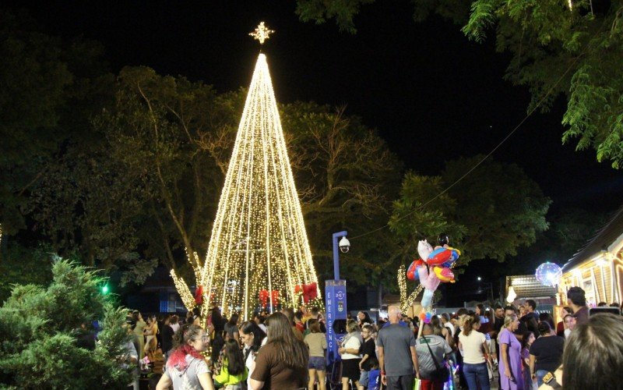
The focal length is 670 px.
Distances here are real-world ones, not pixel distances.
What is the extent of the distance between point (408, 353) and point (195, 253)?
1830cm

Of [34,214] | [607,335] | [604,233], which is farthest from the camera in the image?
[34,214]

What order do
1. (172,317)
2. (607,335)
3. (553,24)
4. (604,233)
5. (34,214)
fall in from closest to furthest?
1. (607,335)
2. (553,24)
3. (172,317)
4. (604,233)
5. (34,214)

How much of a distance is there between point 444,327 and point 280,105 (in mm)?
18763

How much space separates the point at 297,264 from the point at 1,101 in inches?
405

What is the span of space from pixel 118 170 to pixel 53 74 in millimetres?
5170

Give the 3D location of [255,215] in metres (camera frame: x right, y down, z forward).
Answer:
(-1.90, 0.70, 22.73)

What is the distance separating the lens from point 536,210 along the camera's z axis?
40.0 metres

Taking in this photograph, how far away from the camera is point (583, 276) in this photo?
68.3 ft

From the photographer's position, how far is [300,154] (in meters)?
29.8

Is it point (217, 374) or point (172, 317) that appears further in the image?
point (172, 317)

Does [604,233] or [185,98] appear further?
[185,98]

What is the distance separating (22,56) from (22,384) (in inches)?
654

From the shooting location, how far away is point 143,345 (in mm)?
16156

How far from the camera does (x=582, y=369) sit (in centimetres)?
216

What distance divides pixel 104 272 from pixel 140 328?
1344 cm

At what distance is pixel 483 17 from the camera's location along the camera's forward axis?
30.9 feet

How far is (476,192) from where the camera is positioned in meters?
37.4

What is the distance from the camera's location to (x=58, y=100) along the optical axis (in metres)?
23.4

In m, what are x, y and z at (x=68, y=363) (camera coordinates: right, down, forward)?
(-2.63, 1.82, 7.21)

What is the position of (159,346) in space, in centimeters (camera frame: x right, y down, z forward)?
(-449, 447, 1966)

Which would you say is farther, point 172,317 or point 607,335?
point 172,317

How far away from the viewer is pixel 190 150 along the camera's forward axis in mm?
29109
